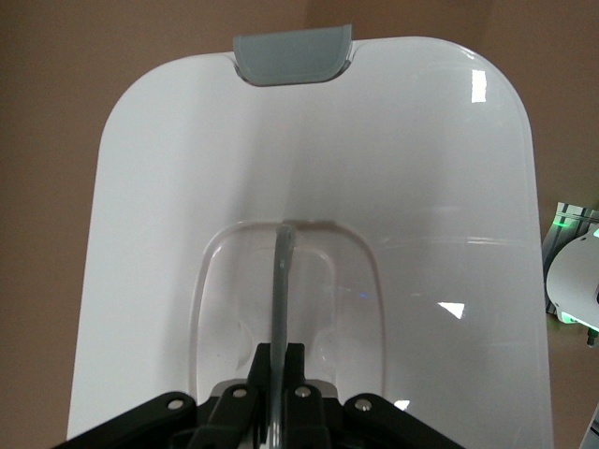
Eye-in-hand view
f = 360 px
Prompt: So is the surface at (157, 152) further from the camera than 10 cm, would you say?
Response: yes

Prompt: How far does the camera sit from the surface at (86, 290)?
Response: about 17.7 cm

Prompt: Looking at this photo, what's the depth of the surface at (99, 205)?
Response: about 18.0 cm

